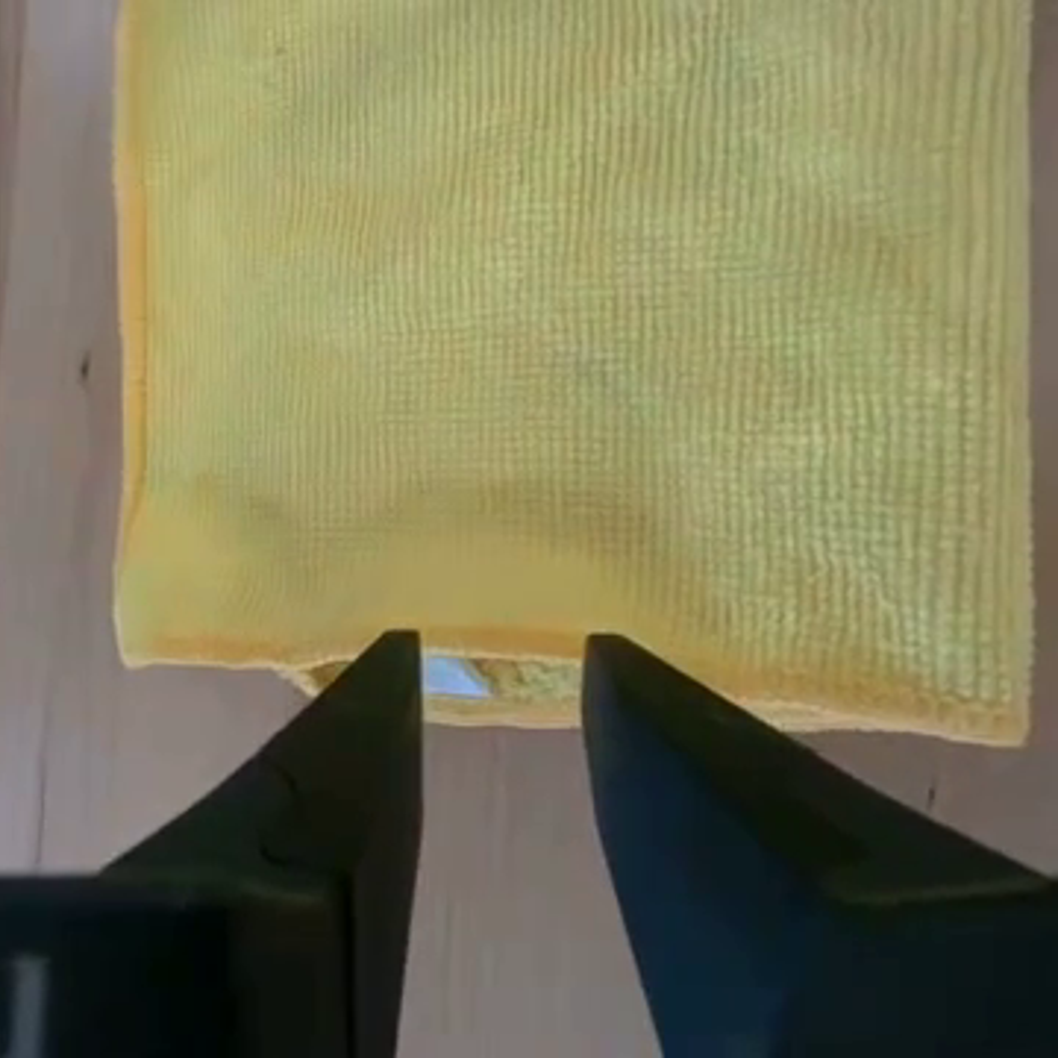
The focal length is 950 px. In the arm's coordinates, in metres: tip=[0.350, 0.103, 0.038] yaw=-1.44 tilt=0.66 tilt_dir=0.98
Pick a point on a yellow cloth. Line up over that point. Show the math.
Yellow cloth: pixel (577, 254)
Going straight down, the gripper lands at: (645, 663)
Gap right in the image ≈ -0.004 m
Gap up in the image ≈ 0.063 m
Image right, in the arm's axes = (cos(yaw), sin(yaw)) = (cos(-1.44), sin(-1.44)) = (0.130, -0.991)
Image up, in the arm's axes = (-sin(yaw), cos(yaw)) = (0.991, 0.130)
Move = gap right × image right + gap up × image up = -0.004 × (0.130, -0.991) + 0.063 × (0.991, 0.130) = (0.062, 0.012) m
Target = tip + move = (0.350, 0.103) + (0.062, 0.012) = (0.412, 0.115) m
Length of the move = √(0.062² + 0.012²) = 0.063 m
Lined up before the move (within 0.02 m)? 0.063 ≥ 0.02, so no
